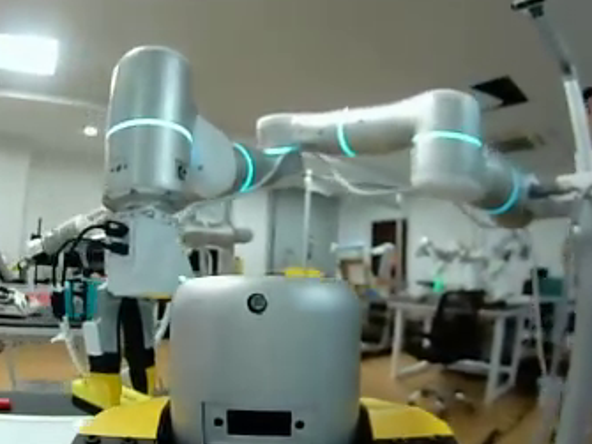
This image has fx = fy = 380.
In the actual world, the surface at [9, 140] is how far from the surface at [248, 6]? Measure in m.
~3.53 m
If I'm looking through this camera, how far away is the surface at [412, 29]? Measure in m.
~2.27 m
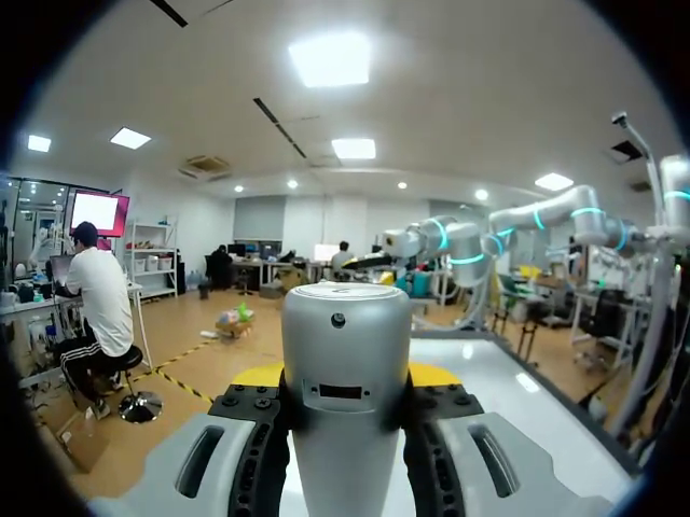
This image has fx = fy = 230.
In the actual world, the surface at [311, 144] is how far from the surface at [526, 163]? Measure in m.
~3.37 m
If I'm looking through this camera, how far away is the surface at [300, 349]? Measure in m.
~0.07 m
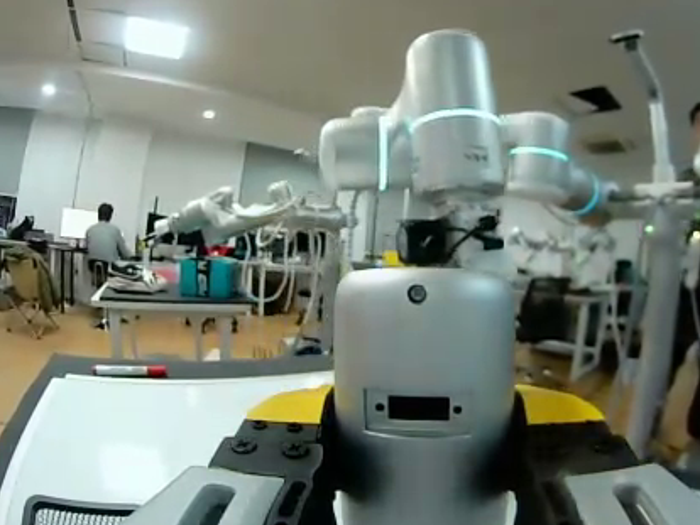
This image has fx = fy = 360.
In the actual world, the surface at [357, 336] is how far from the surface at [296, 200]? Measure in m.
~1.50 m
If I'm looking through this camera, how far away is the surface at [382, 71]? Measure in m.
~2.94 m
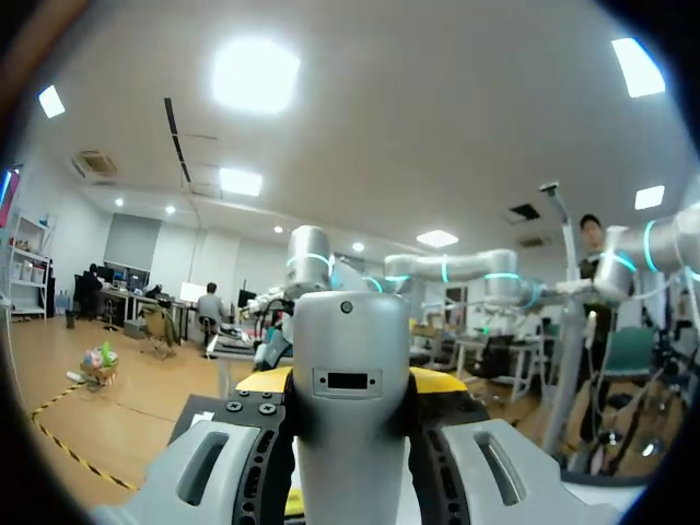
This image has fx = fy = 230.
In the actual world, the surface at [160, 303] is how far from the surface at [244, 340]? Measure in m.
~3.47 m
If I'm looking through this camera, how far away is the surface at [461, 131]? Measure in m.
~1.65 m
